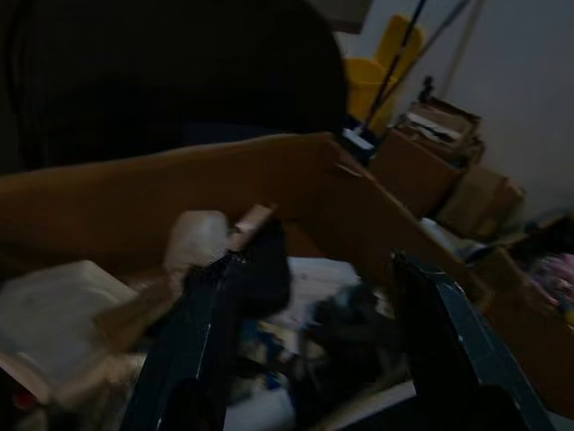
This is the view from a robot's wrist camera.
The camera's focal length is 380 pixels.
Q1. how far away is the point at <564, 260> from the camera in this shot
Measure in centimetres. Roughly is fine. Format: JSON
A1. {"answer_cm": 87}

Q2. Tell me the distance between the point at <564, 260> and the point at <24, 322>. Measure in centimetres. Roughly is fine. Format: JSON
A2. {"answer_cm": 102}

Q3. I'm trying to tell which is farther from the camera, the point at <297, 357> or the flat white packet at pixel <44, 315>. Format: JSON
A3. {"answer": "point at <297, 357>"}

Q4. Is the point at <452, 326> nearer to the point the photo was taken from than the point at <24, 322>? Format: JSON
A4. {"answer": true}

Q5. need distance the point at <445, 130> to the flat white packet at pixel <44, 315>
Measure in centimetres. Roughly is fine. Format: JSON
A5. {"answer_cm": 113}

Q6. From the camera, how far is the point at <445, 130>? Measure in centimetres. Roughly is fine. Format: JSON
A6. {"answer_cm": 116}

